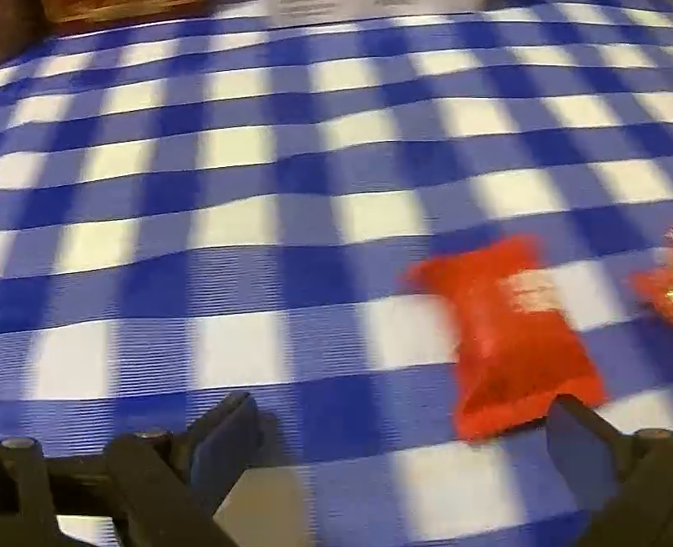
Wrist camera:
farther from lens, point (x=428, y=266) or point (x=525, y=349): point (x=428, y=266)
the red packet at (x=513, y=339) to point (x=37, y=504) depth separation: 88mm
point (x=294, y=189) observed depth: 238mm
